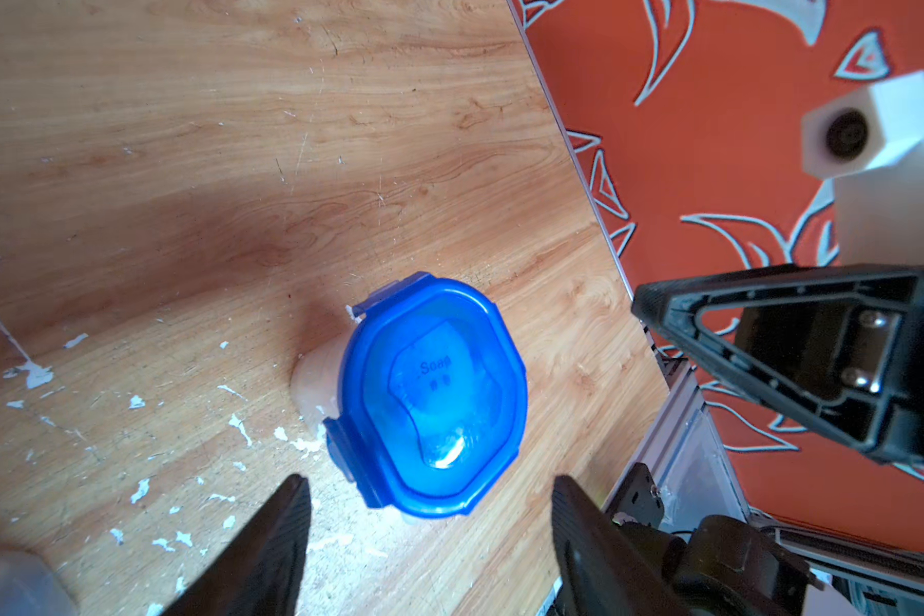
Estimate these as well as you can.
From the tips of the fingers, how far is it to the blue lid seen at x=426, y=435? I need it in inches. 1.3
